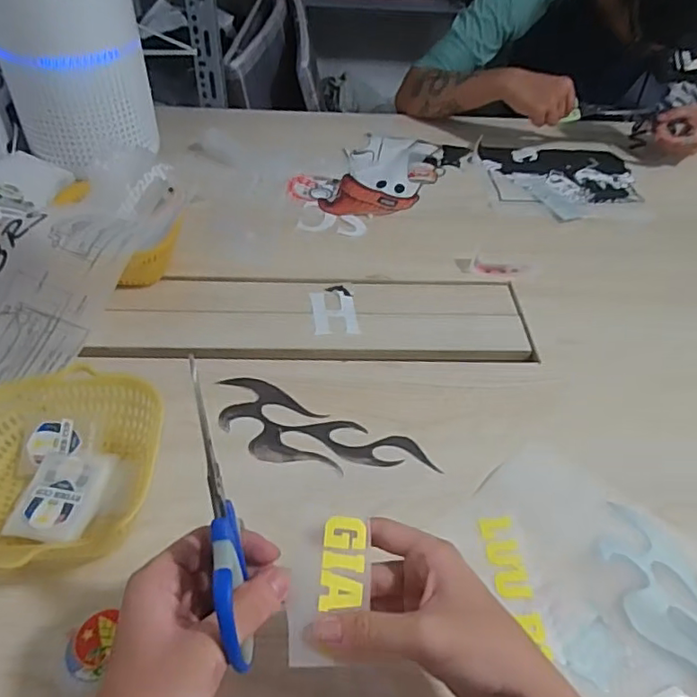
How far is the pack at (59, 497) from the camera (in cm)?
47.7
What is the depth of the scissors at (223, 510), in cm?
33.6
